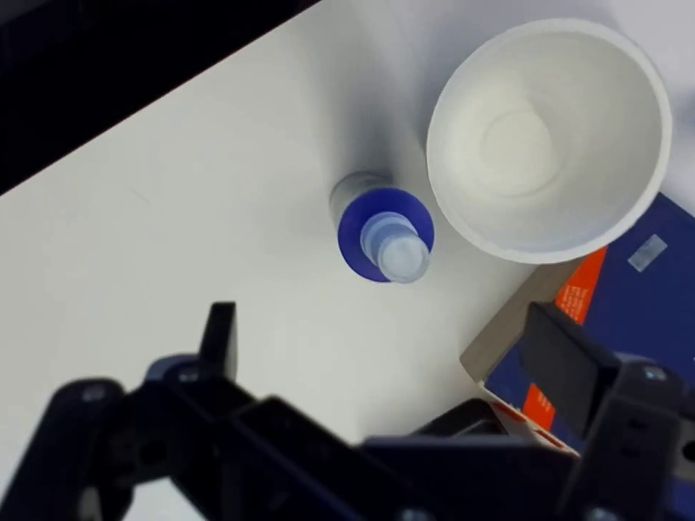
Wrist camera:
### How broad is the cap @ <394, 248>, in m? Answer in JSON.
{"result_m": 0.024}

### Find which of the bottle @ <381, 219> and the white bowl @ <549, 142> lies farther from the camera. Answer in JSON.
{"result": "white bowl"}

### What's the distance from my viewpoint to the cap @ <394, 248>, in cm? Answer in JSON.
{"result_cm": 24.0}

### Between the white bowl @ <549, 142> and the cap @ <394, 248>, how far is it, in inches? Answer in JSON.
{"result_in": 9.5}

